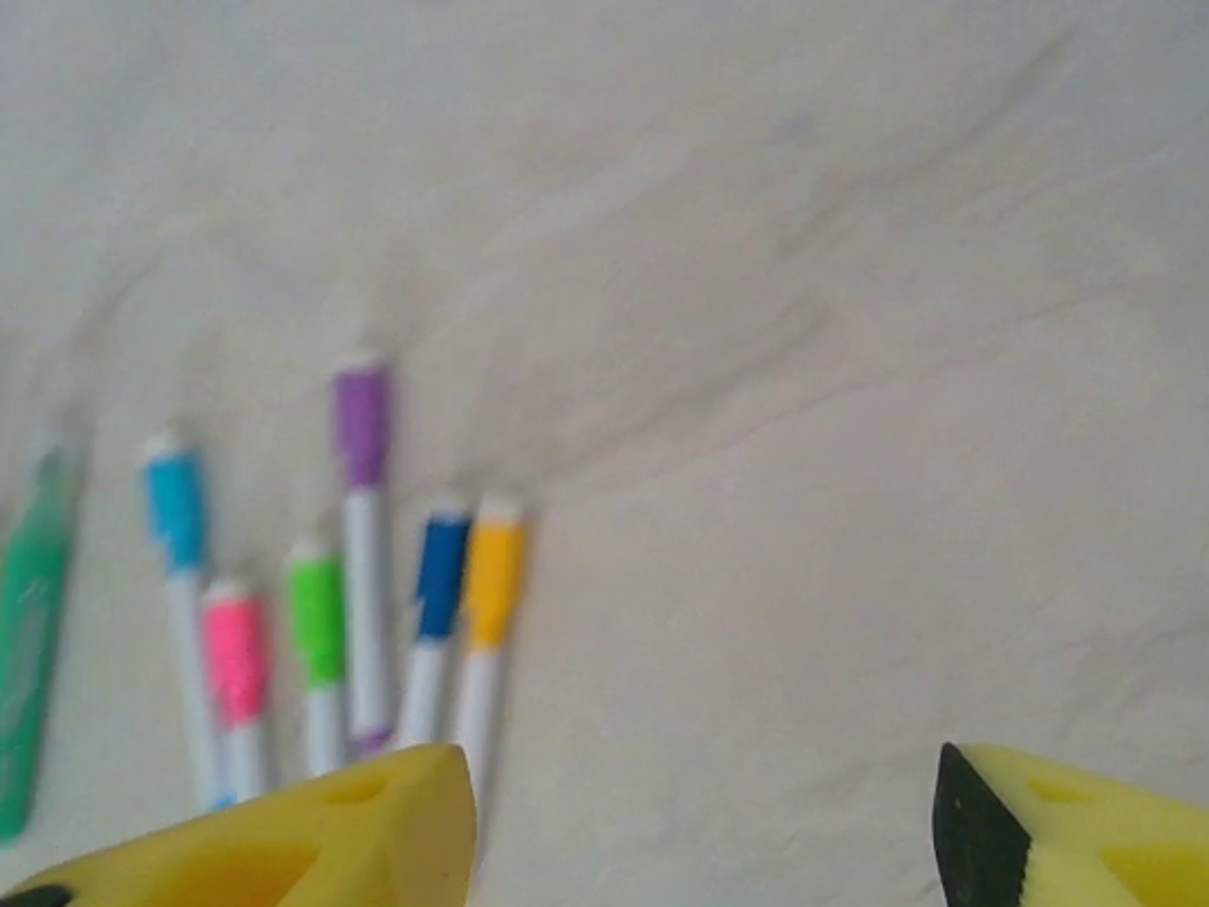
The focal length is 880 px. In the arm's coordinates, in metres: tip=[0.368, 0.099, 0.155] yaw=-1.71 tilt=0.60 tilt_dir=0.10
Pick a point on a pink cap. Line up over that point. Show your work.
Pink cap: pixel (236, 650)
Going straight down, the gripper lands at: (793, 656)
Error right in the image ≈ -0.159 m
Error up in the image ≈ 0.002 m
Image right, in the arm's axes = (cos(yaw), sin(yaw)) = (cos(-1.71), sin(-1.71)) = (-0.139, -0.990)
Image up, in the arm's axes = (-sin(yaw), cos(yaw)) = (0.990, -0.139)
Move = error right · image right + error up · image up = -0.159 · (-0.139, -0.990) + 0.002 · (0.990, -0.139) = (0.024, 0.157) m
Target = tip + move = (0.368, 0.099) + (0.024, 0.157) = (0.392, 0.256) m
Distance to move = √(0.024² + 0.157²) = 0.159 m
Lined up to begin with (within 0.02 m)? 0.159 ≥ 0.02, so no
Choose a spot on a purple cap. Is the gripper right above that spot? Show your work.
Purple cap: pixel (359, 422)
Going straight down, the gripper lands at: (793, 656)
Error right in the image ≈ -0.120 m
Error up in the image ≈ 0.066 m
Image right, in the arm's axes = (cos(yaw), sin(yaw)) = (cos(-1.71), sin(-1.71)) = (-0.139, -0.990)
Image up, in the arm's axes = (-sin(yaw), cos(yaw)) = (0.990, -0.139)
Move = error right · image right + error up · image up = -0.120 · (-0.139, -0.990) + 0.066 · (0.990, -0.139) = (0.082, 0.110) m
Target = tip + move = (0.368, 0.099) + (0.082, 0.110) = (0.450, 0.209) m
Distance to move = √(0.082² + 0.110²) = 0.137 m
Lined up (within 0.02 m)? 0.137 ≥ 0.02, so no
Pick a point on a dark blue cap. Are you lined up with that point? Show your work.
Dark blue cap: pixel (442, 569)
Going straight down, the gripper lands at: (793, 656)
Error right in the image ≈ -0.094 m
Error up in the image ≈ 0.024 m
Image right, in the arm's axes = (cos(yaw), sin(yaw)) = (cos(-1.71), sin(-1.71)) = (-0.139, -0.990)
Image up, in the arm's axes = (-sin(yaw), cos(yaw)) = (0.990, -0.139)
Move = error right · image right + error up · image up = -0.094 · (-0.139, -0.990) + 0.024 · (0.990, -0.139) = (0.037, 0.090) m
Target = tip + move = (0.368, 0.099) + (0.037, 0.090) = (0.405, 0.189) m
Distance to move = √(0.037² + 0.090²) = 0.097 m
Lined up (within 0.02 m)? 0.097 ≥ 0.02, so no
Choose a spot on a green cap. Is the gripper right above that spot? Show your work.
Green cap: pixel (319, 614)
Going straight down, the gripper lands at: (793, 656)
Error right in the image ≈ -0.132 m
Error up in the image ≈ 0.012 m
Image right, in the arm's axes = (cos(yaw), sin(yaw)) = (cos(-1.71), sin(-1.71)) = (-0.139, -0.990)
Image up, in the arm's axes = (-sin(yaw), cos(yaw)) = (0.990, -0.139)
Move = error right · image right + error up · image up = -0.132 · (-0.139, -0.990) + 0.012 · (0.990, -0.139) = (0.030, 0.129) m
Target = tip + move = (0.368, 0.099) + (0.030, 0.129) = (0.398, 0.228) m
Distance to move = √(0.030² + 0.129²) = 0.132 m
Lined up (within 0.02 m)? 0.132 ≥ 0.02, so no
